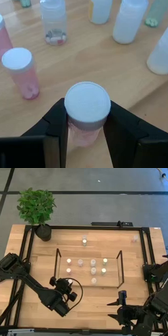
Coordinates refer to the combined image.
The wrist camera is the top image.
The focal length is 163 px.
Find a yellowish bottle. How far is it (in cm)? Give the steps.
Location: (101, 5)
Endpoints: (90, 5), (111, 6)
Apparent size = √((111 - 90)² + (6 - 5)²) = 21 px
Real size ≈ 3.2 cm
Depth = focal length · real size / apparent size = 163 · 3.2 / 21 = 24.8 cm
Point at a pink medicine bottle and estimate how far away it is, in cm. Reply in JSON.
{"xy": [86, 115], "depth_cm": 8.8}
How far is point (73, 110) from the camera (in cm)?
9.0
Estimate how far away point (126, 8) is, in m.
0.205
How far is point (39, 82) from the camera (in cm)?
20.3
